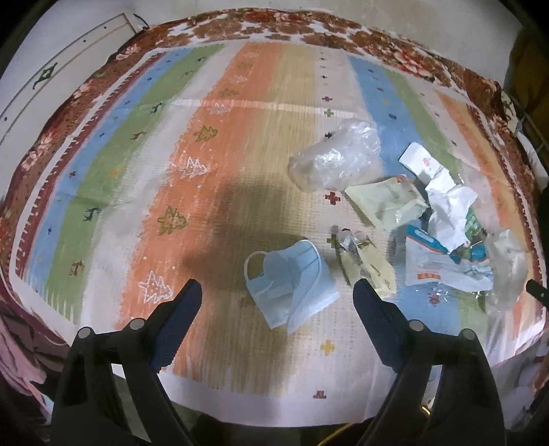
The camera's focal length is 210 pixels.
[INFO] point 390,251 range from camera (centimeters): 22.9
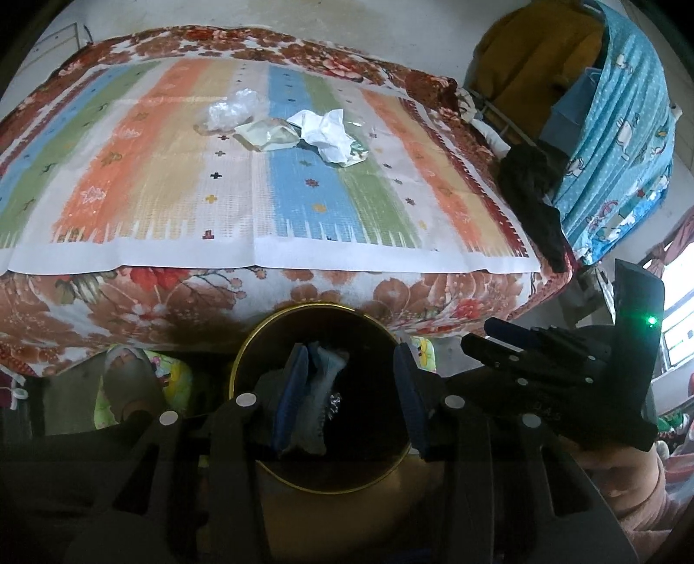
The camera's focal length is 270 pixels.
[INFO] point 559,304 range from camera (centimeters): 189.6
